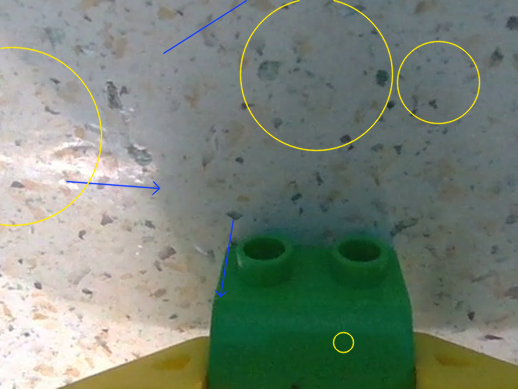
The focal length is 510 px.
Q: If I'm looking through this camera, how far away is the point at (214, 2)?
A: about 3.0 inches
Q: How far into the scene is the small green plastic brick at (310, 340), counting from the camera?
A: about 3.1 inches
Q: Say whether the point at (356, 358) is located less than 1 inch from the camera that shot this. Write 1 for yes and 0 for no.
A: 0
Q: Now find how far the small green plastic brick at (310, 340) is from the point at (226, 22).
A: about 2.0 inches
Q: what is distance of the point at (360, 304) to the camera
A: about 3.2 inches
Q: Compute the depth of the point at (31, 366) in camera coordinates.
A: about 4.6 inches
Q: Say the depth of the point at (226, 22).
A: about 3.0 inches
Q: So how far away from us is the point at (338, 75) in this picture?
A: about 3.1 inches
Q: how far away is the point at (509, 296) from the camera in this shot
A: about 3.7 inches
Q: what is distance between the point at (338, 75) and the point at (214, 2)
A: about 0.9 inches
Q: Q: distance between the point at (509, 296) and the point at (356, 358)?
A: about 1.5 inches
